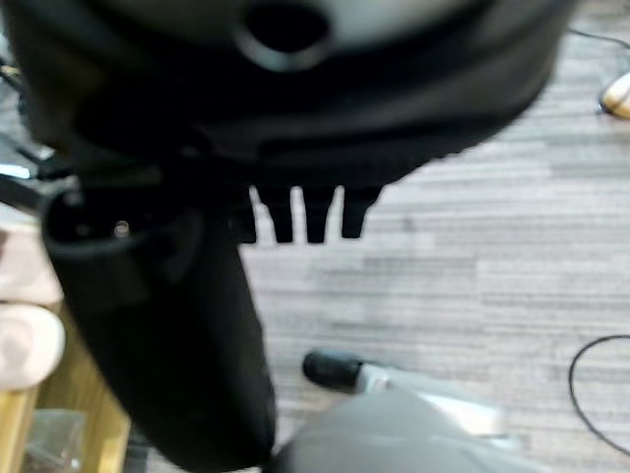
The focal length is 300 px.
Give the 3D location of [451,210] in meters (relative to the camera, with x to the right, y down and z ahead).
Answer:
(0.281, -0.074, 0.610)

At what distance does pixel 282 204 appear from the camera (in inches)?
4.32

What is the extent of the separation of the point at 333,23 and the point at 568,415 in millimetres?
657

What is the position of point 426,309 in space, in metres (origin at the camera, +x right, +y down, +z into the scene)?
(0.209, 0.119, 0.555)

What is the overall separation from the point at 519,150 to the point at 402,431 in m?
0.705

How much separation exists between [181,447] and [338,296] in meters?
0.521

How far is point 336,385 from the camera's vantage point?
0.514 metres

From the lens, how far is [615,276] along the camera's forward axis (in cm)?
51.6

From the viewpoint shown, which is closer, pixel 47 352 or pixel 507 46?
pixel 507 46

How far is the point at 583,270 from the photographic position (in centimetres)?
52.9

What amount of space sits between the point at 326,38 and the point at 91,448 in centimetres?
65.6

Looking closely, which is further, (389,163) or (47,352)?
(47,352)

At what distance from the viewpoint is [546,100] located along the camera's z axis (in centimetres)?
65.1

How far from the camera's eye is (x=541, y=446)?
461mm

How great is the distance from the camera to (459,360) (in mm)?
518

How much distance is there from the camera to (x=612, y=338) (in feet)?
1.602

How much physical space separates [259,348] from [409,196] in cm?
60.5

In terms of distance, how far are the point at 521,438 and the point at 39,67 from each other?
65.6 centimetres

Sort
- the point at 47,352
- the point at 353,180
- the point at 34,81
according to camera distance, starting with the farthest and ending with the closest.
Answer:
1. the point at 47,352
2. the point at 353,180
3. the point at 34,81

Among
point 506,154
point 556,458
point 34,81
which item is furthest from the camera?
point 506,154

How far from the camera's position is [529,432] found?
1.542 feet

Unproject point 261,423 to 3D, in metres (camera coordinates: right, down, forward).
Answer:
(-0.017, 0.057, 0.095)
